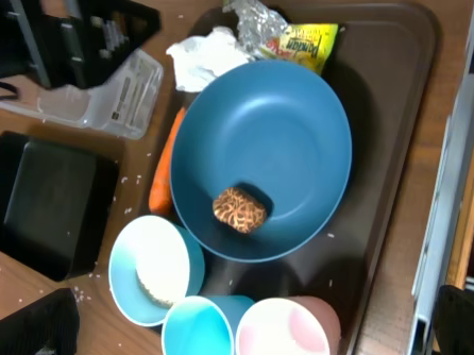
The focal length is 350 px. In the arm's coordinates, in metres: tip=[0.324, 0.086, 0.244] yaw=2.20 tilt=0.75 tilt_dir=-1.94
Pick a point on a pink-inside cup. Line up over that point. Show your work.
Pink-inside cup: pixel (288, 327)
Where the gripper would land: (382, 273)
Gap right in the picture: about -0.062 m
Gap up in the picture: about -0.040 m
Picture right, in the arm's axes = (cos(yaw), sin(yaw)) = (cos(2.20), sin(2.20)) = (-0.589, 0.808)
Picture up, in the arm's axes = (-sin(yaw), cos(yaw)) = (-0.808, -0.589)
Move = gap right * picture right + gap up * picture up = -0.062 * (-0.589, 0.808) + (-0.040) * (-0.808, -0.589) = (0.069, -0.027) m
Target = tip + move = (0.324, 0.086) + (0.069, -0.027) = (0.393, 0.059) m
Length of the move = sqrt(0.069^2 + (-0.027)^2) = 0.074 m
Lined up to begin with (within 0.02 m)? 0.074 >= 0.02, so no
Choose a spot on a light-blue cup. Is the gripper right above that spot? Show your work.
Light-blue cup: pixel (203, 319)
Where the gripper would land: (382, 273)
Gap right in the picture: about -0.162 m
Gap up in the picture: about -0.048 m
Picture right, in the arm's axes = (cos(yaw), sin(yaw)) = (cos(2.20), sin(2.20)) = (-0.589, 0.808)
Picture up, in the arm's axes = (-sin(yaw), cos(yaw)) = (-0.808, -0.589)
Move = gap right * picture right + gap up * picture up = -0.162 * (-0.589, 0.808) + (-0.048) * (-0.808, -0.589) = (0.134, -0.103) m
Target = tip + move = (0.324, 0.086) + (0.134, -0.103) = (0.458, -0.017) m
Length of the move = sqrt(0.134^2 + (-0.103)^2) = 0.169 m
Lined up (within 0.02 m)? 0.169 >= 0.02, so no
